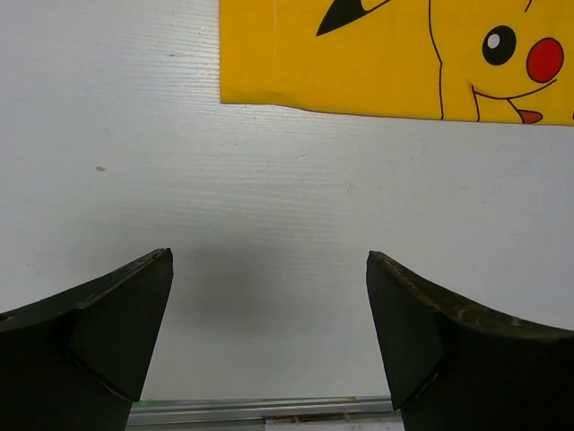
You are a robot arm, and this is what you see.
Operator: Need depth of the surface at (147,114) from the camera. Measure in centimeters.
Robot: Looks like 26.7 centimeters.
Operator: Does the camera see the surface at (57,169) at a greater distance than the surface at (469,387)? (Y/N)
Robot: Y.
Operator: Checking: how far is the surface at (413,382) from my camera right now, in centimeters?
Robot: I'd estimate 9.5 centimeters.
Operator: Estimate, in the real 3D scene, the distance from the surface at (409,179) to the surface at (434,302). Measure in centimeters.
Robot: The distance is about 23.0 centimeters.
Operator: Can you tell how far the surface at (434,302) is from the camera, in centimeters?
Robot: About 8.9 centimeters.
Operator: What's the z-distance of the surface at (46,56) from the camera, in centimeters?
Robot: 25.0 centimeters or so.
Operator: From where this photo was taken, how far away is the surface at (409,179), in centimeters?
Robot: Close to 30.1 centimeters.
